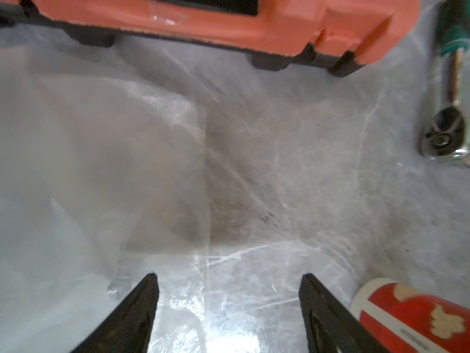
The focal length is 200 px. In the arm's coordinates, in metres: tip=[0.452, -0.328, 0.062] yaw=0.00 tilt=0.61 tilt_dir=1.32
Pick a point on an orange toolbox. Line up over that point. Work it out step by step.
Orange toolbox: at (335, 34)
Where the gripper would land: (218, 260)
Offset right in the image ~ 0.063 m
Offset up in the image ~ 0.128 m
Image right, in the arm's axes = (cos(yaw), sin(yaw)) = (cos(0.00), sin(0.00)) = (1.000, 0.000)
Image up, in the arm's axes = (-sin(yaw), cos(yaw)) = (0.000, 1.000)
Move = offset right * image right + offset up * image up = 0.063 * (1.000, 0.000) + 0.128 * (0.000, 1.000) = (0.063, 0.128) m
New position = tip + move = (0.452, -0.328) + (0.063, 0.128) = (0.515, -0.200) m
Distance to move = sqrt(0.063**2 + 0.128**2) = 0.143 m
Lined up already (within 0.02 m)? 0.143 >= 0.02, so no
